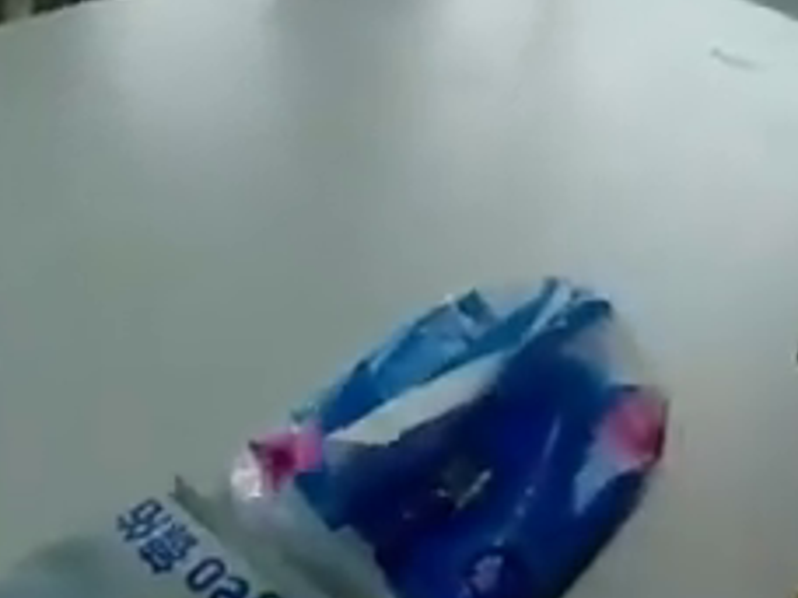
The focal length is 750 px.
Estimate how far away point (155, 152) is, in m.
0.412
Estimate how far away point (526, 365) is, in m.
0.240
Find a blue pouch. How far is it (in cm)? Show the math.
Pixel: (484, 449)
Endpoints: (371, 350), (570, 581)
Size in the image = √((570 − 371)² + (581 − 350)²) = 305 px
True size ≈ 10.0 cm
Distance from the camera = focal length × true size ÷ size in the image = 750 × 10.0 ÷ 305 = 24.6 cm
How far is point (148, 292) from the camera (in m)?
0.309
